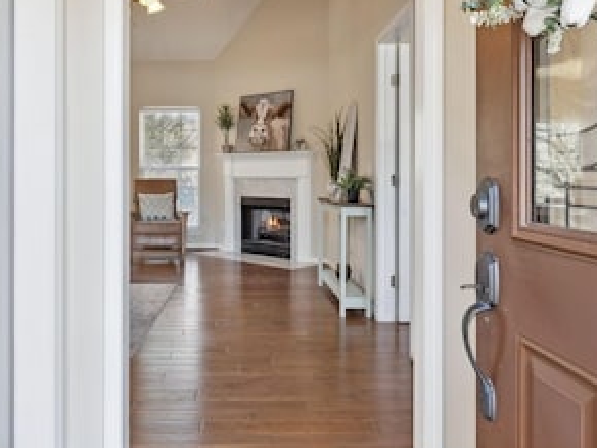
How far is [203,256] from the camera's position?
26.5ft

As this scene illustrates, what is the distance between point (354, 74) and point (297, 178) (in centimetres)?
227

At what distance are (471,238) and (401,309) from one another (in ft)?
7.46

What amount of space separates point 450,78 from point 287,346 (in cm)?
217

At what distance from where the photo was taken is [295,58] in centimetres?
759

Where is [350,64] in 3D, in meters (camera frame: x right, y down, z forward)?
(0.45, -1.44, 5.52)

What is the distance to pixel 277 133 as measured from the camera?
7.77 metres

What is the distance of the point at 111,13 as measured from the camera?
2118mm

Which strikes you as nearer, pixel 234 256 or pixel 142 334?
pixel 142 334

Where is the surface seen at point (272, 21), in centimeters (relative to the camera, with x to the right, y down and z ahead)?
(-35, -262, 778)

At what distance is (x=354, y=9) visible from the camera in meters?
5.26

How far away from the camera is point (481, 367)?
115 cm

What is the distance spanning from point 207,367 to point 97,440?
1.24 m

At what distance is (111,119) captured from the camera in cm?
215

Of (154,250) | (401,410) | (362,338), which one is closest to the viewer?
(401,410)

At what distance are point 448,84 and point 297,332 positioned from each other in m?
2.40

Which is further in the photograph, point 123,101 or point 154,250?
point 154,250

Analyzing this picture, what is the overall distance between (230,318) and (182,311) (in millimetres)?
432

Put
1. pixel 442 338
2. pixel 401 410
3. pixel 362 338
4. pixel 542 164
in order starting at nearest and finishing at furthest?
pixel 542 164
pixel 442 338
pixel 401 410
pixel 362 338

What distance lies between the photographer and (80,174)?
2.17 m

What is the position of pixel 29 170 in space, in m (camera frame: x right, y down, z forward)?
(-0.91, -0.18, 2.00)

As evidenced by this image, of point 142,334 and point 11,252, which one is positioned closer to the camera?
point 11,252

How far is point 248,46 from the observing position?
26.6 feet
